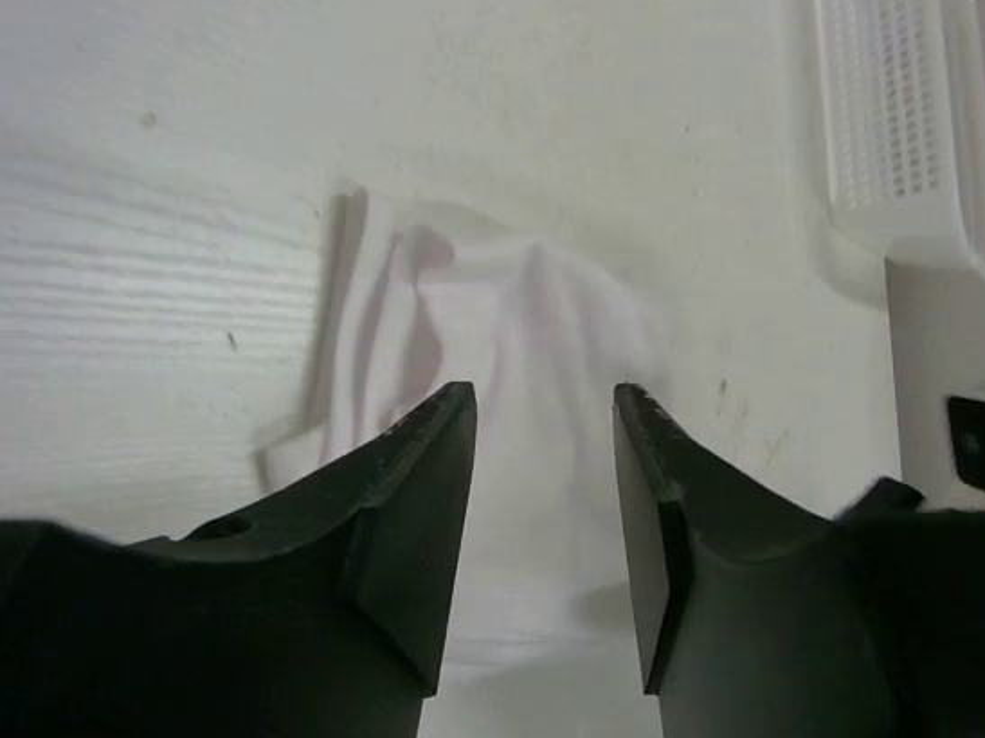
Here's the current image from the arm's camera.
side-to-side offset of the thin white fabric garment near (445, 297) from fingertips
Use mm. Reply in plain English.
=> Estimate: 40 mm to the left.
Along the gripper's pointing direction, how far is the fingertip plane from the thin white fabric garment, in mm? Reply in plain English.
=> 95 mm or so.
